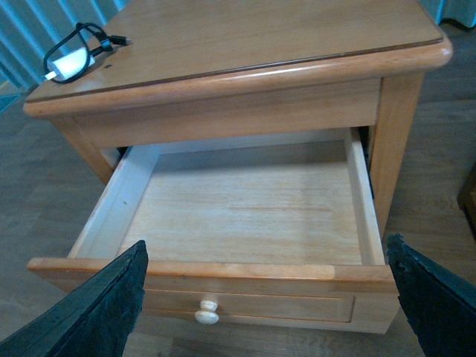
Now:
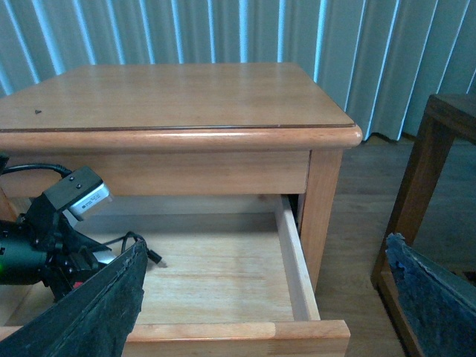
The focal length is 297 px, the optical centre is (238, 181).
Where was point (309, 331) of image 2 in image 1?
[368, 275]
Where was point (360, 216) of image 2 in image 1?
[452, 128]
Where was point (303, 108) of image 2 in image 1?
[375, 23]
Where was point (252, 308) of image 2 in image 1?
[318, 239]
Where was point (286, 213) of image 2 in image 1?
[355, 145]
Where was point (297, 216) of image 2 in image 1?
[367, 148]
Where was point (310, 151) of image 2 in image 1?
[382, 78]
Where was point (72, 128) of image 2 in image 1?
[134, 83]
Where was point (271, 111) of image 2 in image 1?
[336, 32]
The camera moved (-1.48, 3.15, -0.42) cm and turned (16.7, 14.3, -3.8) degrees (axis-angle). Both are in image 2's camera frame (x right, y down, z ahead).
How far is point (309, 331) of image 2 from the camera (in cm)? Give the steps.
In image 1: (368, 275)
Lens distortion: small
With the camera's turn undone = (368, 275) rotated by (-16.7, -14.3, 3.8) degrees = (289, 378)
Disparity in y = 378 - 331 = 47 px
Pixels from centre = 378 - 181 = 197 px
Depth = (focal length × move down - pixels from centre × move ahead) / disparity = (297 × 3.15 - 197 × (-0.42)) / 47 = (935.55 - (-82.74)) / 47 = 1018.29 / 47 = 21.7 cm
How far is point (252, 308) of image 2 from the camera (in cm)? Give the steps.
In image 1: (318, 239)
Lens distortion: small
With the camera's turn undone = (318, 239) rotated by (-16.7, -14.3, 3.8) degrees = (239, 337)
Disparity in y = 337 - 308 = 29 px
Pixels from centre = 337 - 181 = 156 px
Depth = (focal length × move down - pixels from centre × move ahead) / disparity = (297 × 3.15 - 156 × (-0.42)) / 29 = (935.55 - (-65.52)) / 29 = 1001.07 / 29 = 34.5 cm
